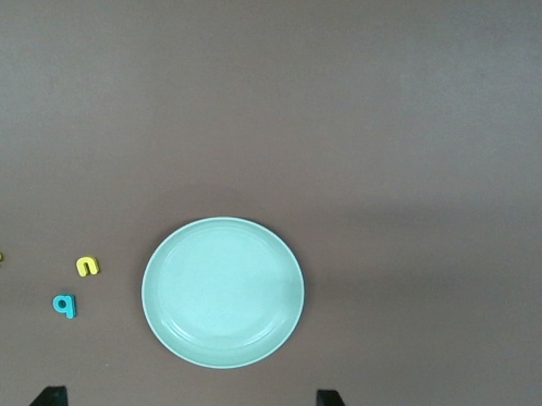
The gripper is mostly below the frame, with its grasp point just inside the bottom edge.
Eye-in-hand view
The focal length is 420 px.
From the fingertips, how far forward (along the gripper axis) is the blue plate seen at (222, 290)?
0.371 metres
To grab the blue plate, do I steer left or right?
right
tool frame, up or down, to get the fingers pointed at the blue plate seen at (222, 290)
down
